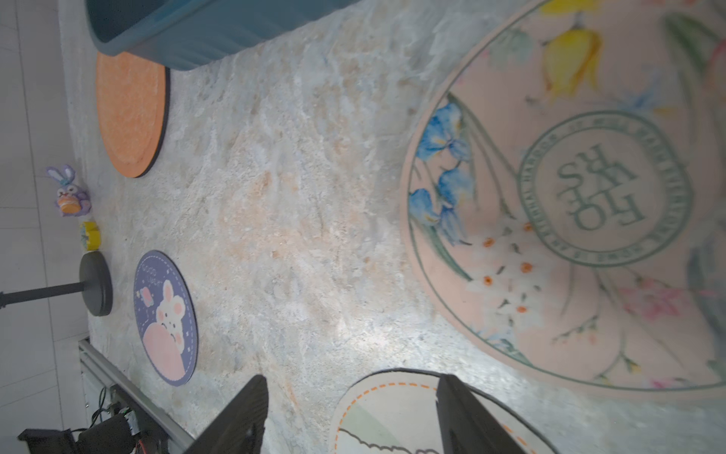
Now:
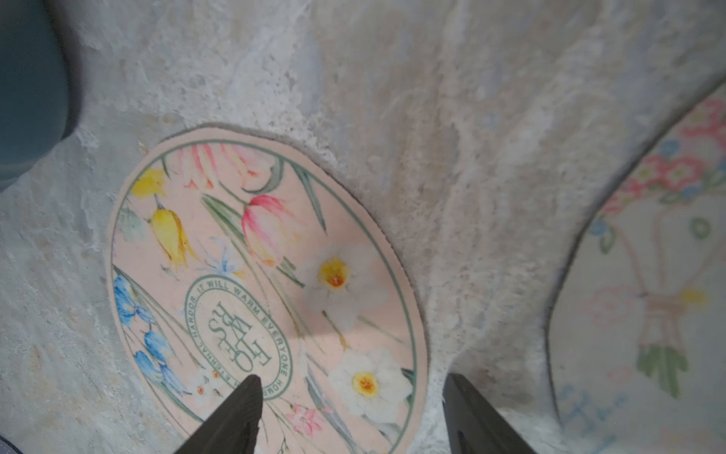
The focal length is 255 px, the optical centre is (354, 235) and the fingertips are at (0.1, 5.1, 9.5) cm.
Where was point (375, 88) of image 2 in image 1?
out of view
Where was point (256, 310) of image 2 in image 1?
[661, 158]
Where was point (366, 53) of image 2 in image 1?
out of view
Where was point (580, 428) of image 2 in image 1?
out of view
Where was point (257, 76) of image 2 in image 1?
out of view
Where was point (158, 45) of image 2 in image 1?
out of view
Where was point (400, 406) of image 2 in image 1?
out of view
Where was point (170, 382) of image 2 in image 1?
[445, 228]
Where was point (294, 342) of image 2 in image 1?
[707, 203]
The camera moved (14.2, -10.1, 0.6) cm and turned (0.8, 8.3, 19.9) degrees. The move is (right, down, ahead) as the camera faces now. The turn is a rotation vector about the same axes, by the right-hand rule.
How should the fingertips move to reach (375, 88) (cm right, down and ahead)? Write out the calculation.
Match in image 1: out of view, so can't triangulate
Depth ≈ 8.2 cm
Right of the camera ≈ 0.7 cm
Down from the camera ≈ -4.4 cm
From the fingertips = (right, down, depth) - fingertips = (0.7, -4.4, 8.2) - (0.1, 5.1, 9.5) = (0.6, -9.5, -1.3) cm
Between the fingers? no
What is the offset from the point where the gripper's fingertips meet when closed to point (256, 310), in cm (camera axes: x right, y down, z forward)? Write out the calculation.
Match in image 1: (661, 158)
Lens distortion: small
With the camera's turn undone = (661, 158) rotated by (-0.8, -8.3, -19.9) degrees = (547, 91)
Parallax in x = 547 - 256 = 291 px
Pixels from centre = 547 - 354 = 193 px
Depth = (focal length · move right - pixels from centre · move ahead) / parallax = (255 · 14.2 - 193 · 0.6) / 291 = (3621 - 115.8) / 291 = 3505.2 / 291 = 12.0 cm
Right of the camera ≈ -4.6 cm
Down from the camera ≈ 3.3 cm
From the fingertips = (right, down, depth) - fingertips = (-4.6, 3.3, 12.0) - (0.1, 5.1, 9.5) = (-4.7, -1.8, 2.5) cm
Between the fingers? no
